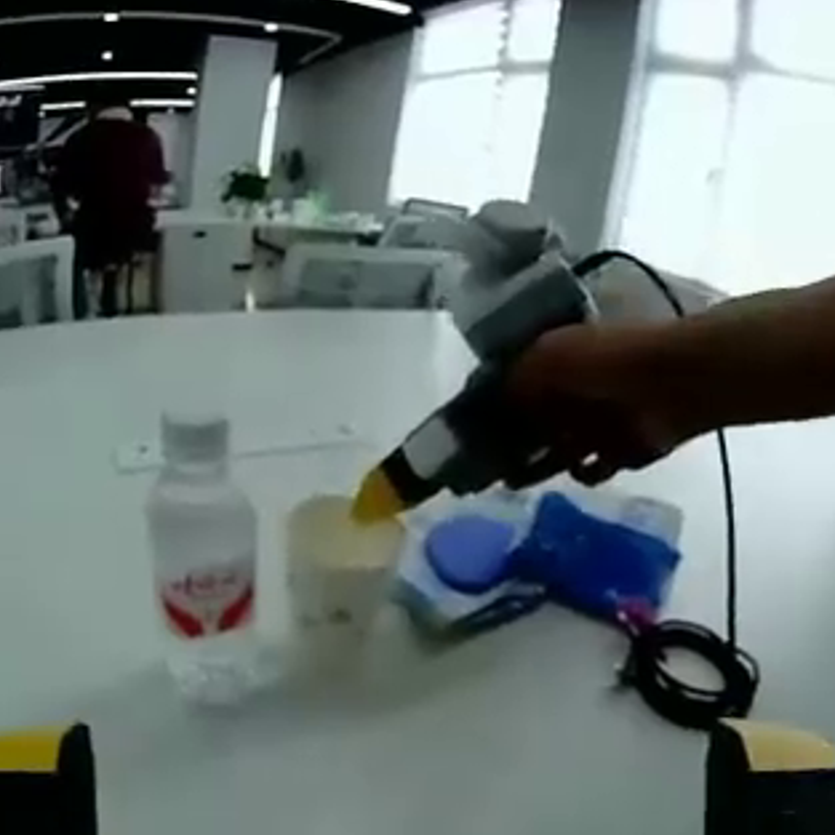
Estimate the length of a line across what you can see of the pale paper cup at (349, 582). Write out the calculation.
Real size: about 6.1 cm
Endpoints: (289, 582), (390, 582)
Apparent size = 390 - 289 = 101 px
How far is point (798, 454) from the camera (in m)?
0.74
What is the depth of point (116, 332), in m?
0.83
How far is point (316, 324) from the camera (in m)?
0.93
